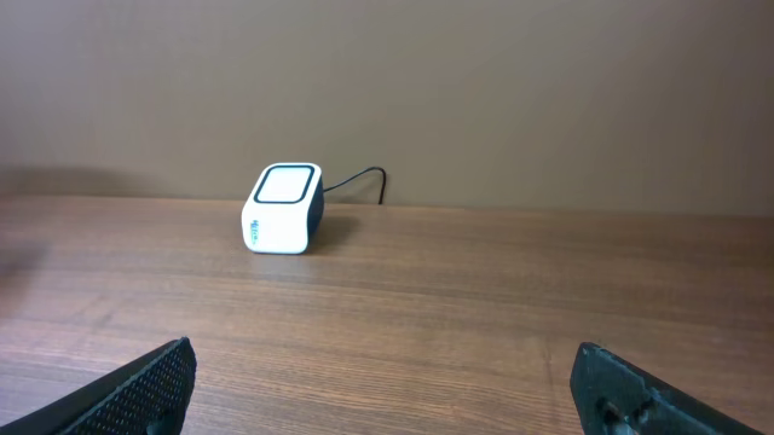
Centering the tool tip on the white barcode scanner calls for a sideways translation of 5.1 in left.
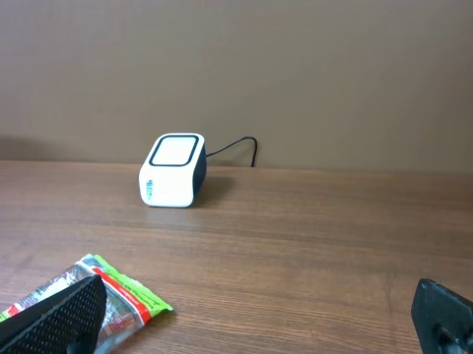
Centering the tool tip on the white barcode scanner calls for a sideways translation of 5.3 in left.
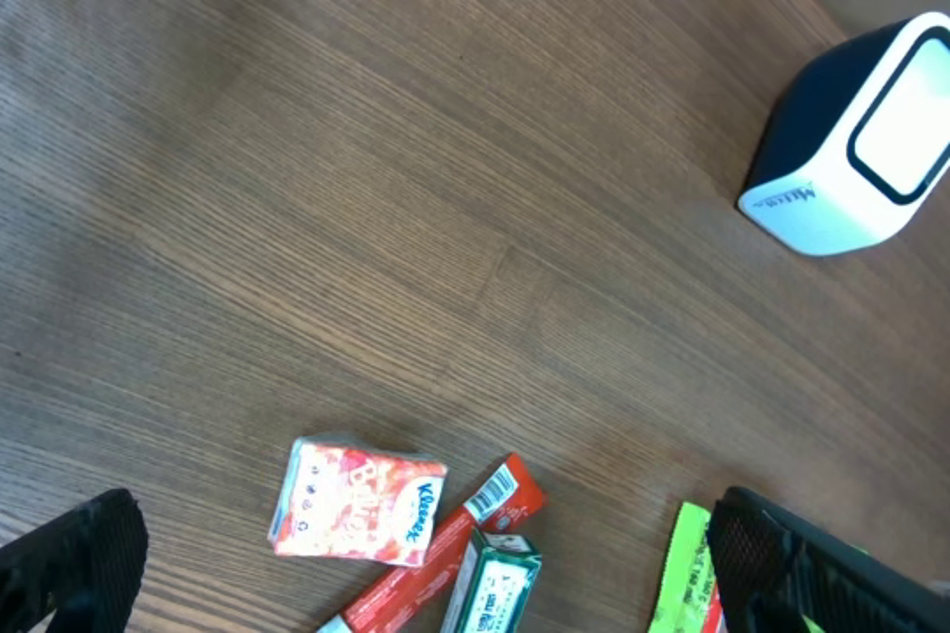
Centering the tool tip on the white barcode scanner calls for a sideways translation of 10.1 in right.
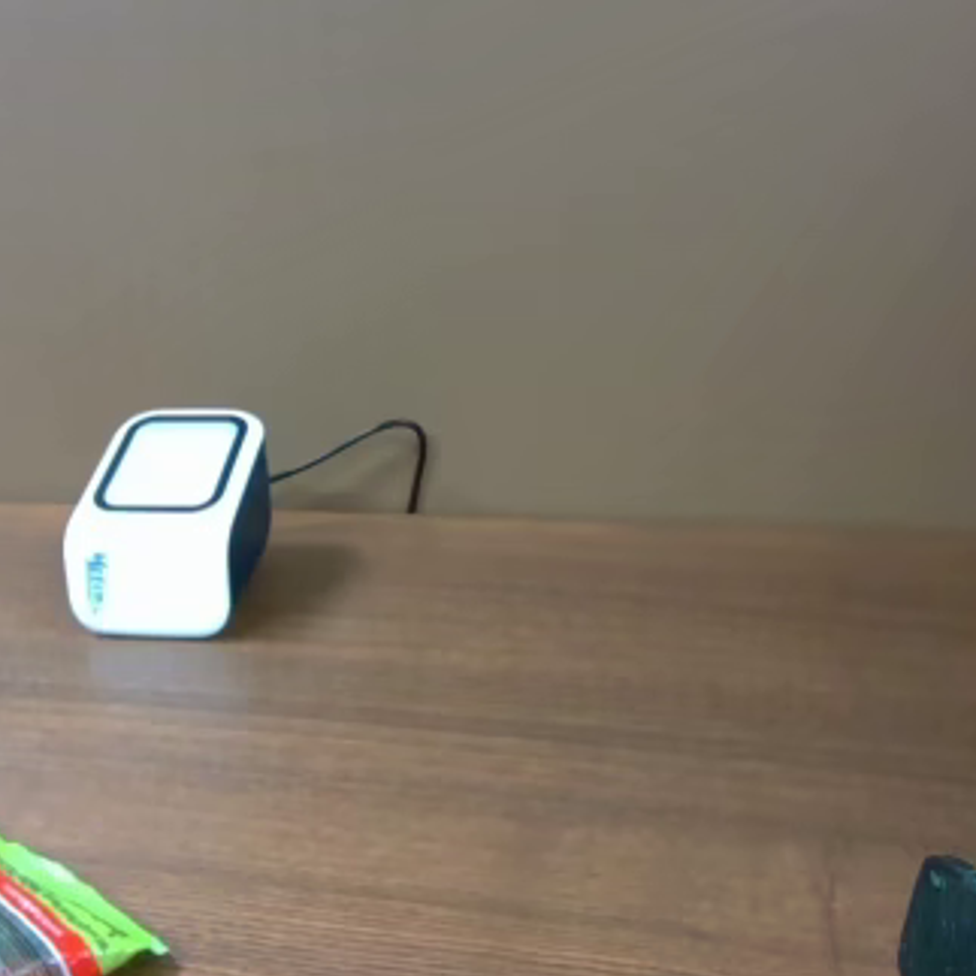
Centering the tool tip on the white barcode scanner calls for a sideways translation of 5.3 in left.
